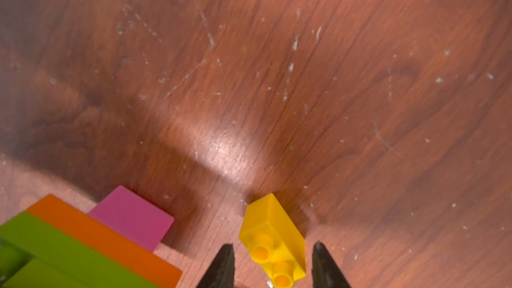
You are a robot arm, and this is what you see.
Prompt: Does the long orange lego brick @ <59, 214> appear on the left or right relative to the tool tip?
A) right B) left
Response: B

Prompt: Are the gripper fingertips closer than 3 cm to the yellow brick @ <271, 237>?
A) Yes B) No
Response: A

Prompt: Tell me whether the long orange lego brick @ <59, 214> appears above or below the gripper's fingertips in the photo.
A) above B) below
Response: A

